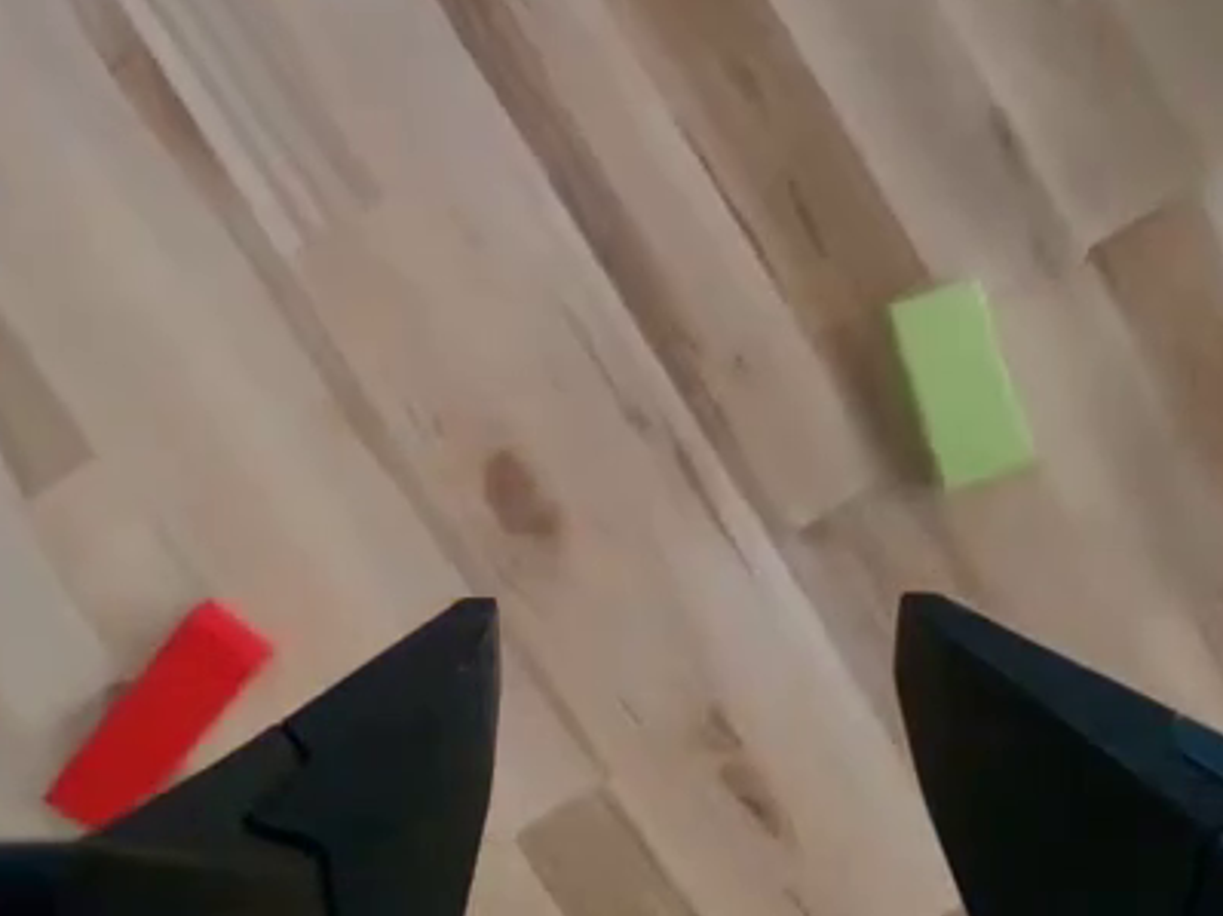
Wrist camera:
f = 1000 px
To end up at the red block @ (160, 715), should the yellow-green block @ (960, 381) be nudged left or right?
Left

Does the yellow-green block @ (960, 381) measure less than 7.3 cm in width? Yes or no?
Yes

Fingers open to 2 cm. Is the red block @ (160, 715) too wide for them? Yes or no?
Yes

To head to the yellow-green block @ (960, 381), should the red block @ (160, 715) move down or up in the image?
Up

